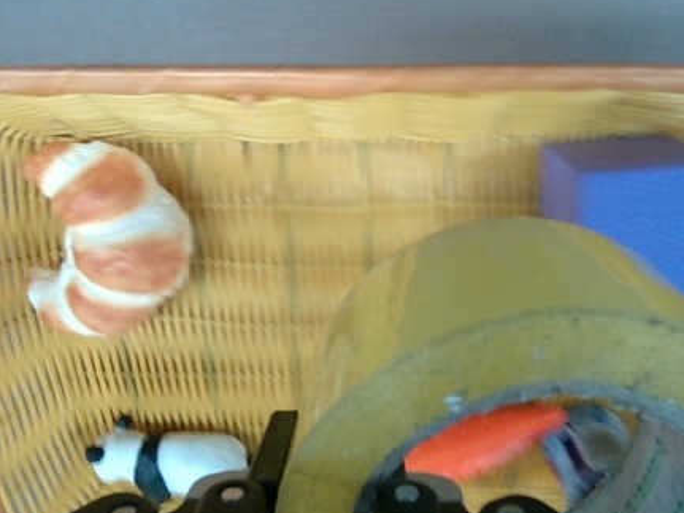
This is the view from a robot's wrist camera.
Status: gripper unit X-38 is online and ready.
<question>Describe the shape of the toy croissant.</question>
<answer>Curved, like a crescent</answer>
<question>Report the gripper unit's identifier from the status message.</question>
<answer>The gripper unit's identifier is X-38.</answer>
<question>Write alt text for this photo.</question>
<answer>A woven basket holds a roll of tape, a toy croissant, a panda figure and a few other items.</answer>
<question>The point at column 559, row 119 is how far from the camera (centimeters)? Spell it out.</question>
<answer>Twenty-seven centimetres</answer>
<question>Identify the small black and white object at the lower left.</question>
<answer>It is a toy panda.</answer>
